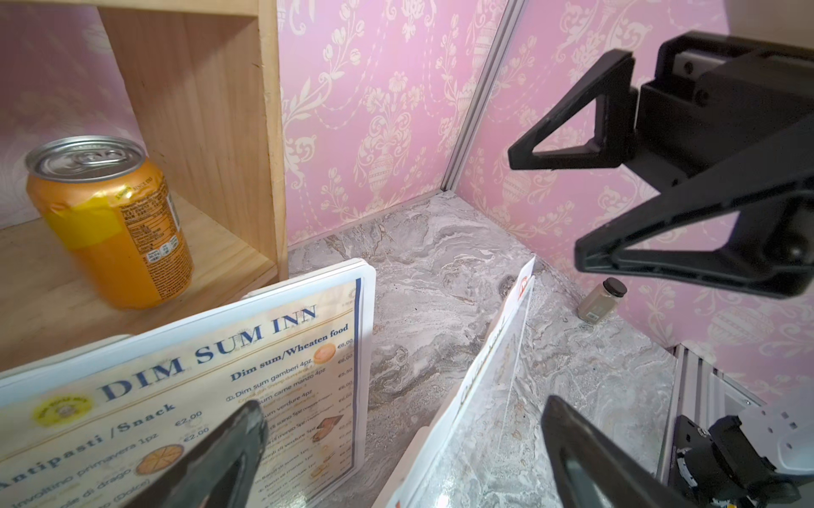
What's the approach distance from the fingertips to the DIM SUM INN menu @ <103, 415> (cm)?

Estimated 3.1 cm.

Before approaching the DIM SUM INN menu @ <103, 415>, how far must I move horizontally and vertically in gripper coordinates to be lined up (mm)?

You'd move 153 mm left and 48 mm down.

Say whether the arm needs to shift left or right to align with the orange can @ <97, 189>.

Confirmed: left.

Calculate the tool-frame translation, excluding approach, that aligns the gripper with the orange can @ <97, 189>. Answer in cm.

You'd move 18.2 cm left and 4.2 cm up.

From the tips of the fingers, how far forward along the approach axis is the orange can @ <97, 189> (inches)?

It's 4.1 in.

